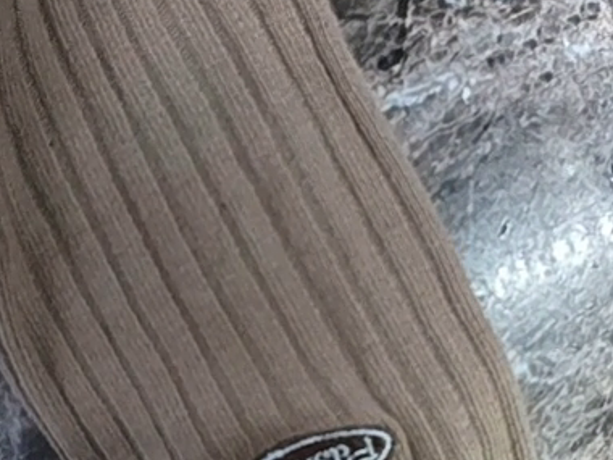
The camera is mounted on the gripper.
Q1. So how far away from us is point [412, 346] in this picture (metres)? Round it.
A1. approx. 0.09 metres

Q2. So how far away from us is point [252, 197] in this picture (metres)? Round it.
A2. approx. 0.09 metres

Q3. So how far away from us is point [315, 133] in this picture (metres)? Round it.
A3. approx. 0.09 metres

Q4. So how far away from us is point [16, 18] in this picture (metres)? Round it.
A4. approx. 0.08 metres

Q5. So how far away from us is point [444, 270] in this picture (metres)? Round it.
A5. approx. 0.09 metres

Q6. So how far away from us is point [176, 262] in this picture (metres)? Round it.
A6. approx. 0.08 metres

